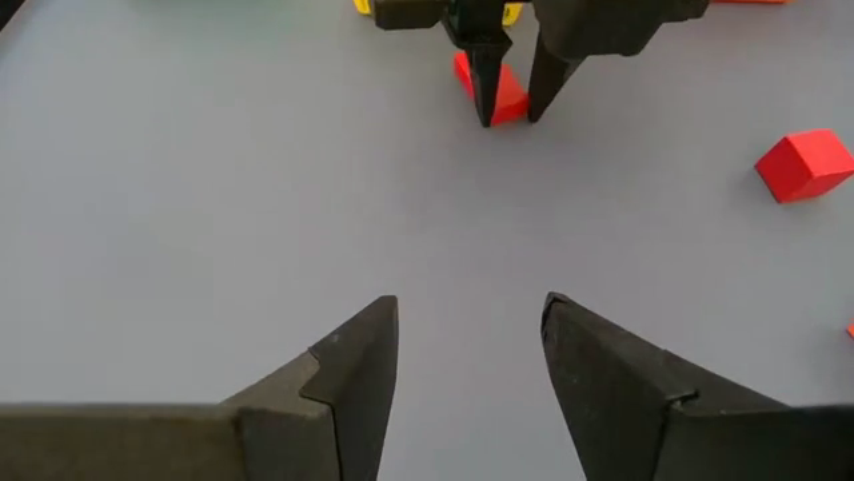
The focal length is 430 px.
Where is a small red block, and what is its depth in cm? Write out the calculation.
Pixel: (807, 165)
Edges: (785, 136), (825, 193)
Span in pixels = sqrt((825 - 785)^2 + (193 - 136)^2) = 70 px
True span ≈ 4.3 cm
Distance = focal length * true span / span in pixels = 430 * 4.3 / 70 = 26.4 cm
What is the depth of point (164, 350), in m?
0.230
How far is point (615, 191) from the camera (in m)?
0.269
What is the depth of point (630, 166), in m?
0.277
